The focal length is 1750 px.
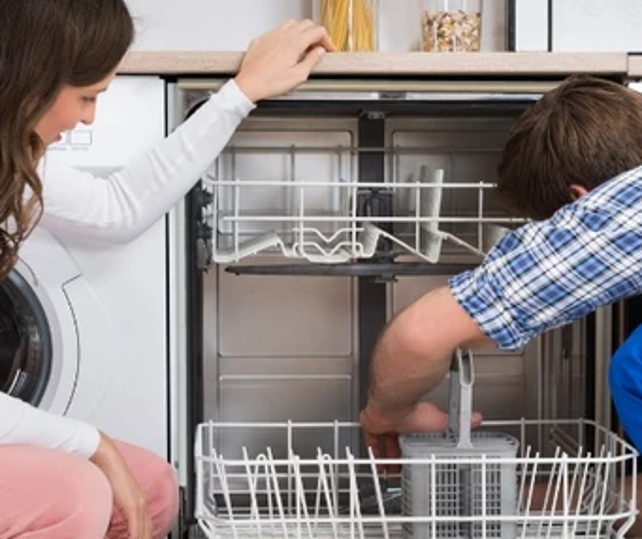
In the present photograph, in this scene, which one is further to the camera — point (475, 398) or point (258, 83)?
point (475, 398)

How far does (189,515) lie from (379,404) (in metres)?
0.43

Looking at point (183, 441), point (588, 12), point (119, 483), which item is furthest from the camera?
point (588, 12)

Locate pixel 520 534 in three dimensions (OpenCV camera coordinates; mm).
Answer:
(282, 374, 2452)

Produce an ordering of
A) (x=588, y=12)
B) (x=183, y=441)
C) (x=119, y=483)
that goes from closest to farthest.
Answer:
1. (x=119, y=483)
2. (x=183, y=441)
3. (x=588, y=12)

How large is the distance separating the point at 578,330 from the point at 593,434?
0.19 metres

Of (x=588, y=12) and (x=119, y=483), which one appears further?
(x=588, y=12)

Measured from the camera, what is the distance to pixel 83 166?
277cm

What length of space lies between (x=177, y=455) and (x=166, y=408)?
0.26ft

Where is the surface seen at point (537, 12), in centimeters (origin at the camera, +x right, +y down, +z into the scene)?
(41, -48, 332)

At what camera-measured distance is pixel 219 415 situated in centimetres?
319

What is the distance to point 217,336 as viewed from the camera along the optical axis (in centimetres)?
319

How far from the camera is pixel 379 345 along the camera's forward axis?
2.47 m

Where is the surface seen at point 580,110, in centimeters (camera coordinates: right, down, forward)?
(36, -22, 245)

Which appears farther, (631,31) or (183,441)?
(631,31)

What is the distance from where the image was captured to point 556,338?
10.1 ft

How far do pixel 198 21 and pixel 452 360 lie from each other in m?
1.16

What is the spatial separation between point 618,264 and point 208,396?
1120 millimetres

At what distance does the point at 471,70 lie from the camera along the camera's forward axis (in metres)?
2.75

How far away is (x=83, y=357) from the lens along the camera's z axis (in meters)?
2.75

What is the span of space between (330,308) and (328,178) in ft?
0.80

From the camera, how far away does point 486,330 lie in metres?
2.33

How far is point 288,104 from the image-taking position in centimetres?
283
